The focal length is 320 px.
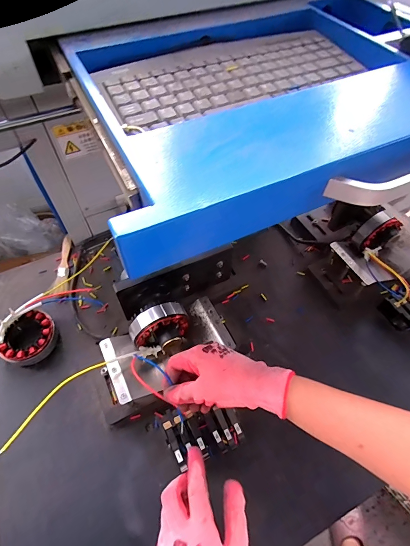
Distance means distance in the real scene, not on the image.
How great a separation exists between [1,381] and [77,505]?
0.739 ft

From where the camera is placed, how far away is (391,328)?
55.4 centimetres

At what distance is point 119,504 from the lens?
42.0 cm

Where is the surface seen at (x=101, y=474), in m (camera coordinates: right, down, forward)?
(-0.144, 0.279, 0.438)

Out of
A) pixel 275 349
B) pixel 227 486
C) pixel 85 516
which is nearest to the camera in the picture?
pixel 227 486

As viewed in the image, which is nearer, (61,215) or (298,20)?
(298,20)

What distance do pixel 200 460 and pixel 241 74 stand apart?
427 millimetres

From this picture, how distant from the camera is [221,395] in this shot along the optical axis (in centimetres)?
33.6

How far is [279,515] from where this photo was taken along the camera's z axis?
1.383 ft

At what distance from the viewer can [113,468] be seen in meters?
0.44

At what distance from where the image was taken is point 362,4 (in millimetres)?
448

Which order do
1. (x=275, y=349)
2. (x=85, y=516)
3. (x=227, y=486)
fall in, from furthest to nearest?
(x=275, y=349) > (x=85, y=516) > (x=227, y=486)

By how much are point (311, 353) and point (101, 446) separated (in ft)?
1.16

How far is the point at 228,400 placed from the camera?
333 millimetres

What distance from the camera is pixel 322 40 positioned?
391mm

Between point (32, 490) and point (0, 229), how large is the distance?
1.06 metres

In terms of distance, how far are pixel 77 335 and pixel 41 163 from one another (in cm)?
28.8

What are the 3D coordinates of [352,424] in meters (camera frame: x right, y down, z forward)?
(0.135, 0.138, 0.288)

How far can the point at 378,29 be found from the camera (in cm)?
43.1

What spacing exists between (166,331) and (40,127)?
34.7cm

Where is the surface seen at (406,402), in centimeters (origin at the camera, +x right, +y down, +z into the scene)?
(30.4, 19.6, 47.8)

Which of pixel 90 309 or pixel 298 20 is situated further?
pixel 90 309

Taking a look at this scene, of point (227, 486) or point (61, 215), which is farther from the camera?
point (61, 215)
